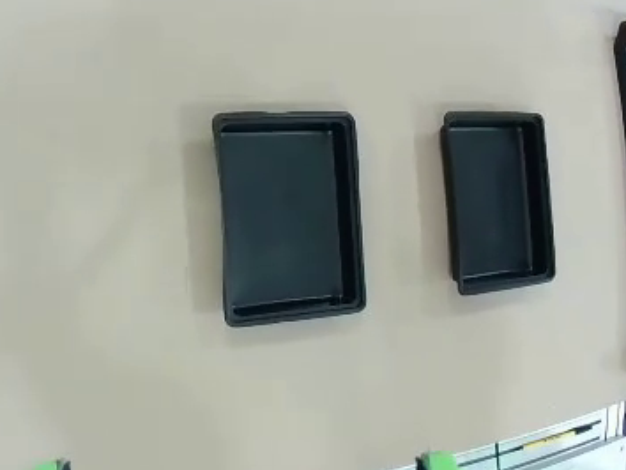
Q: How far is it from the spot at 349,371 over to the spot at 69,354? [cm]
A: 27.5
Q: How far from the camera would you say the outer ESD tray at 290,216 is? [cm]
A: 60.7
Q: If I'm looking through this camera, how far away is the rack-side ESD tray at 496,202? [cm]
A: 69.9
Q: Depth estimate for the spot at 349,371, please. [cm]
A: 63.3
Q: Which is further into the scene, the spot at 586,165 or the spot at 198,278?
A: spot at 586,165
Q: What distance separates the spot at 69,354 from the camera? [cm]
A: 53.0
